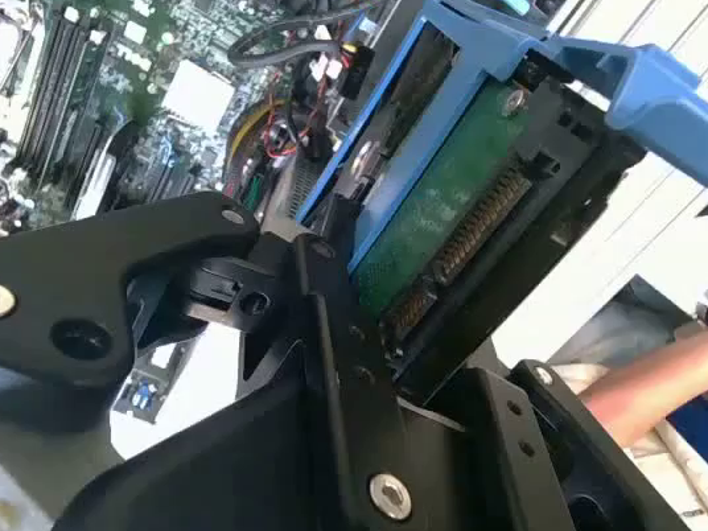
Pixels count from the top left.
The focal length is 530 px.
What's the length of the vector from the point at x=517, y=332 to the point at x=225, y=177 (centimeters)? 35.5
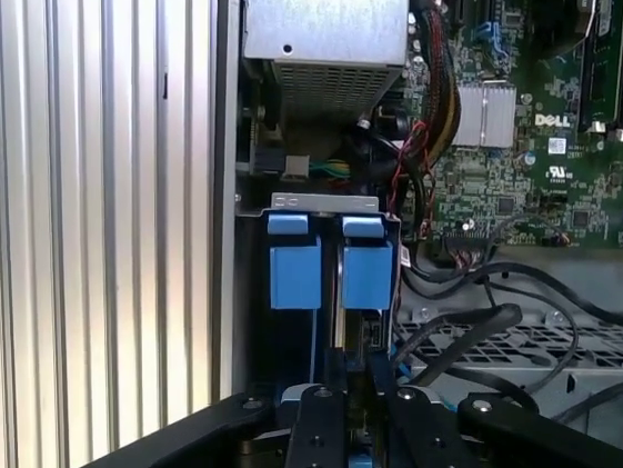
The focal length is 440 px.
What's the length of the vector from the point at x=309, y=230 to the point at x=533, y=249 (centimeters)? 22.7
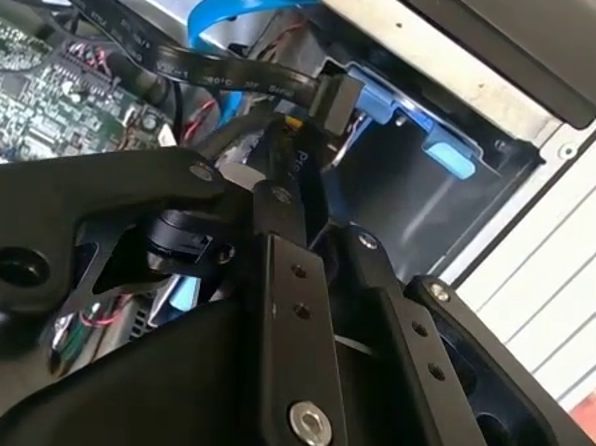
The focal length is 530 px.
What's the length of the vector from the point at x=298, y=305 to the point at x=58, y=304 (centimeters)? 3.7
